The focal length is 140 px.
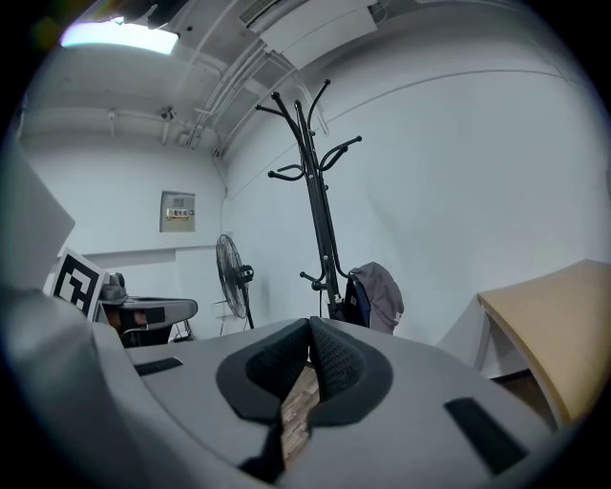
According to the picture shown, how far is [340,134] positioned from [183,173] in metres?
2.252

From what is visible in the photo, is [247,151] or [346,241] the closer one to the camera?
[346,241]

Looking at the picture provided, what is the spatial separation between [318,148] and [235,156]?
65.17 inches

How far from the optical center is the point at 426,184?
666 millimetres

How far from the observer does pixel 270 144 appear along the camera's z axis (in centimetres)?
146.7

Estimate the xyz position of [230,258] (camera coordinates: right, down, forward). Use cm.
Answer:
(-70.9, 11.4, 123.3)

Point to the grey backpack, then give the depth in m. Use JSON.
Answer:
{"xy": [379, 297], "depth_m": 0.372}

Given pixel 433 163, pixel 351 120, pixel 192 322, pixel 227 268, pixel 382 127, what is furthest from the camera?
pixel 192 322

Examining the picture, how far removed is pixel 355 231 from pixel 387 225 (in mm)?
205

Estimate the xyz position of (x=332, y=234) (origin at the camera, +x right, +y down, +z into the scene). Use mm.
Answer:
(74, -34, 429)

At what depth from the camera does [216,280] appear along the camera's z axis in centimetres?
185.5

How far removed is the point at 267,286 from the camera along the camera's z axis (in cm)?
151.0

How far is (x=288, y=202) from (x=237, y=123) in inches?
70.09

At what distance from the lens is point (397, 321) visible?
35.4cm

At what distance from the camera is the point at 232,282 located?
122.9 cm

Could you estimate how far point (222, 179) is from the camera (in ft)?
6.974

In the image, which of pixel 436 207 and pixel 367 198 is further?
pixel 367 198

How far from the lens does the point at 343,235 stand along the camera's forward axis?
3.231 feet
